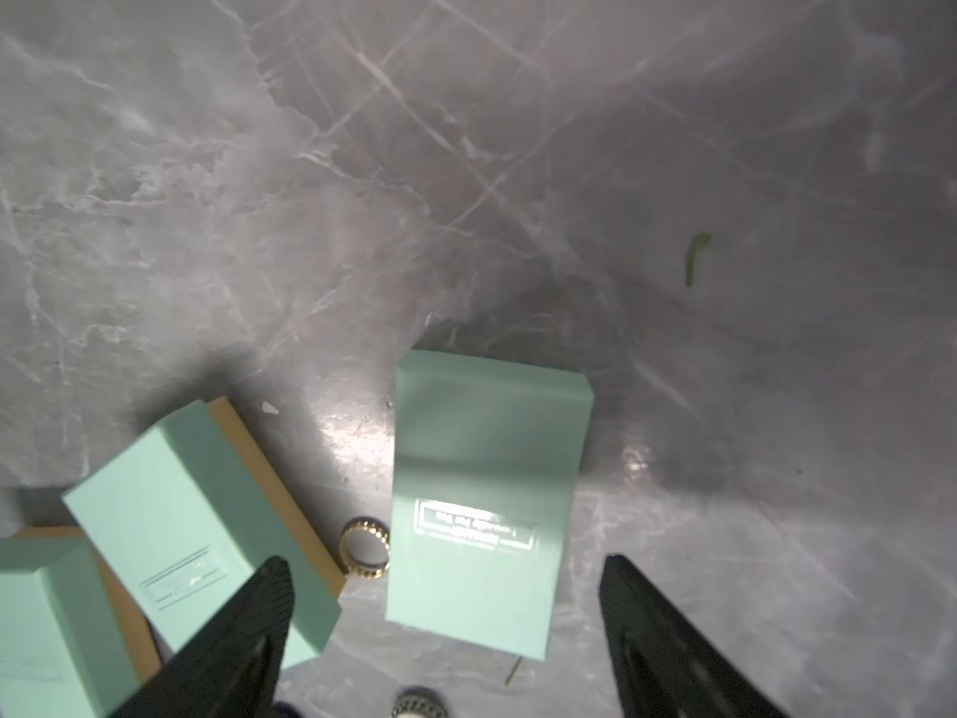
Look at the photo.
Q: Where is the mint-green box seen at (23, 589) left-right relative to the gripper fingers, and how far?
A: left by 14.6 centimeters
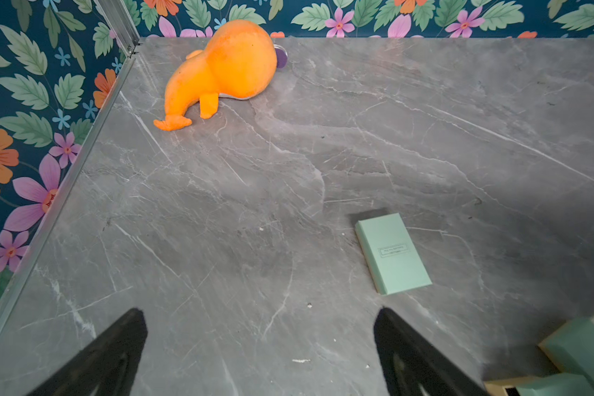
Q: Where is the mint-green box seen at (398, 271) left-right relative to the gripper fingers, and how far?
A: right by 14.7 centimeters
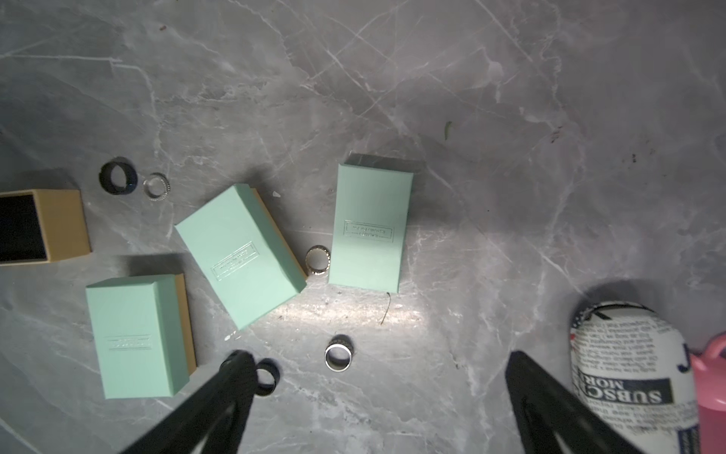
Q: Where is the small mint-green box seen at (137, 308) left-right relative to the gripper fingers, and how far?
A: left by 16.7 centimeters
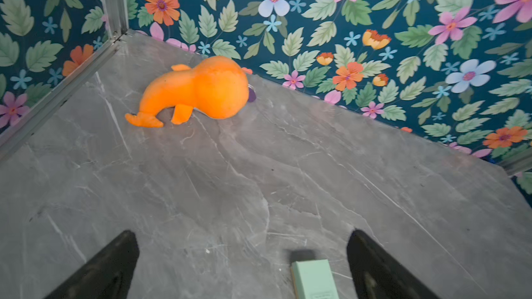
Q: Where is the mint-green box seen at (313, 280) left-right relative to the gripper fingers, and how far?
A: right by 8.9 centimeters
